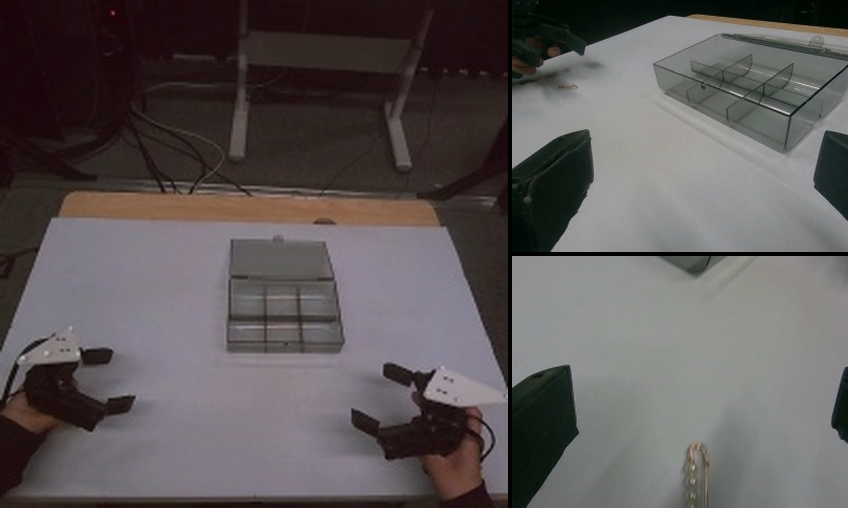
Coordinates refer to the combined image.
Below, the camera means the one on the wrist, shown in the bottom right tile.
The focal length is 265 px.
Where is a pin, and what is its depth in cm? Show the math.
Position in the image: (697, 475)
Edge pixels: (685, 477), (708, 477)
Size in pixels = 708 - 685 = 23 px
Actual size ≈ 1.2 cm
Depth = focal length * actual size / size in pixels = 265 * 1.2 / 23 = 13.8 cm
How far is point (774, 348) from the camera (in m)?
0.205
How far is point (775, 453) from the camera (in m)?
0.147
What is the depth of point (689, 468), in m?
0.131
